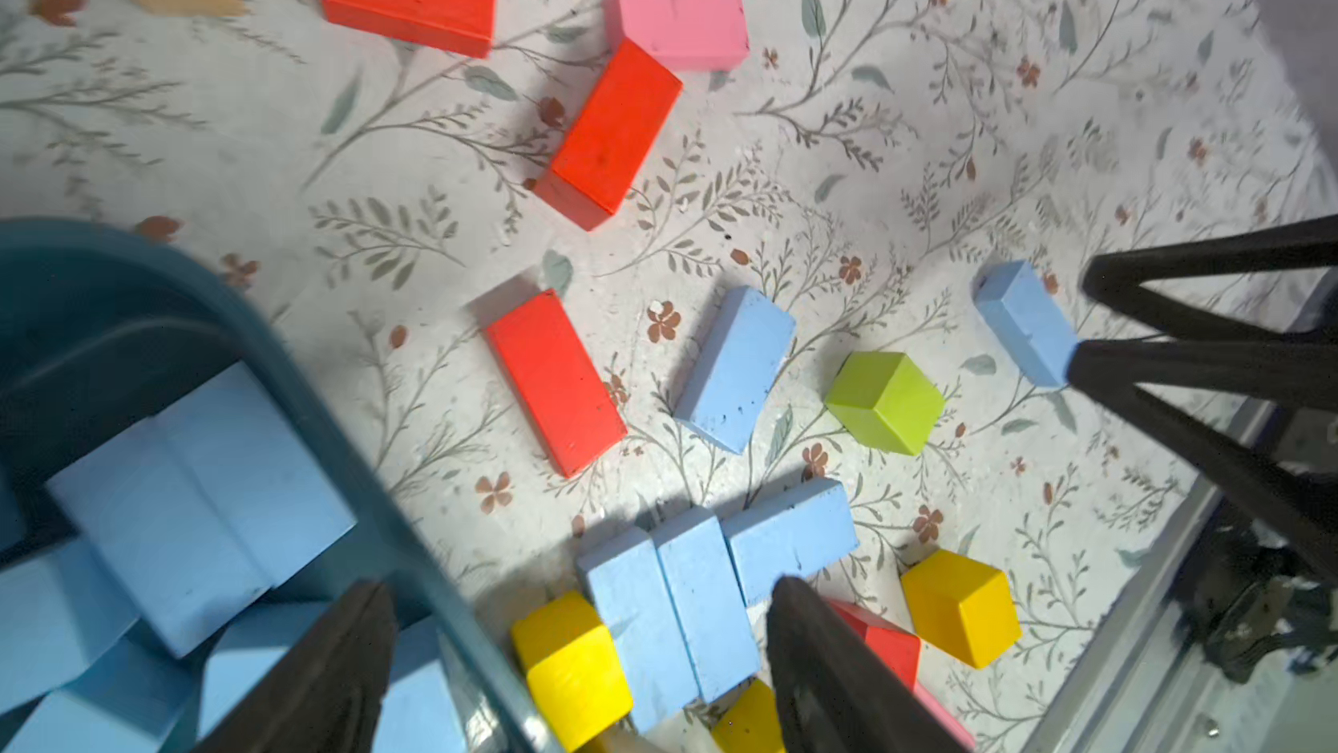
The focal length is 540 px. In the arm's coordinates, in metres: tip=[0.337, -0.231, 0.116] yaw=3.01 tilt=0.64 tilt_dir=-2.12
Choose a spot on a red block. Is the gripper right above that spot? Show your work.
Red block: pixel (535, 340)
Spot straight below the gripper: (508, 480)
Gap right in the image ≈ 0.008 m
Gap up in the image ≈ 0.048 m
Image right, in the arm's axes = (cos(yaw), sin(yaw)) = (cos(3.01), sin(3.01)) = (-0.991, 0.131)
Image up, in the arm's axes = (-sin(yaw), cos(yaw)) = (-0.131, -0.991)
Move = gap right · image right + gap up · image up = 0.008 · (-0.991, 0.131) + 0.048 · (-0.131, -0.991) = (-0.014, -0.047) m
New position = tip + move = (0.337, -0.231) + (-0.014, -0.047) = (0.323, -0.278) m
Distance to move = √((-0.014)² + (-0.047)²) = 0.049 m
Lined up (within 0.02 m)? 0.049 ≥ 0.02, so no
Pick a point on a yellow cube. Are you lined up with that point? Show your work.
Yellow cube: pixel (957, 591)
Spot straight below the gripper: (508, 480)
Gap right in the image ≈ 0.195 m
Gap up in the image ≈ -0.053 m
Image right, in the arm's axes = (cos(yaw), sin(yaw)) = (cos(3.01), sin(3.01)) = (-0.991, 0.131)
Image up, in the arm's axes = (-sin(yaw), cos(yaw)) = (-0.131, -0.991)
Move = gap right · image right + gap up · image up = 0.195 · (-0.991, 0.131) + (-0.053) · (-0.131, -0.991) = (-0.186, 0.078) m
New position = tip + move = (0.337, -0.231) + (-0.186, 0.078) = (0.151, -0.153) m
Distance to move = √((-0.186)² + 0.078²) = 0.202 m
Lined up (within 0.02 m)? 0.202 ≥ 0.02, so no
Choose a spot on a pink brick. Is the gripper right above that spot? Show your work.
Pink brick: pixel (685, 26)
Spot straight below the gripper: (508, 480)
Gap right in the image ≈ 0.068 m
Gap up in the image ≈ 0.167 m
Image right, in the arm's axes = (cos(yaw), sin(yaw)) = (cos(3.01), sin(3.01)) = (-0.991, 0.131)
Image up, in the arm's axes = (-sin(yaw), cos(yaw)) = (-0.131, -0.991)
Move = gap right · image right + gap up · image up = 0.068 · (-0.991, 0.131) + 0.167 · (-0.131, -0.991) = (-0.089, -0.157) m
New position = tip + move = (0.337, -0.231) + (-0.089, -0.157) = (0.248, -0.388) m
Distance to move = √((-0.089)² + (-0.157)²) = 0.180 m
Lined up (within 0.02 m)? 0.180 ≥ 0.02, so no
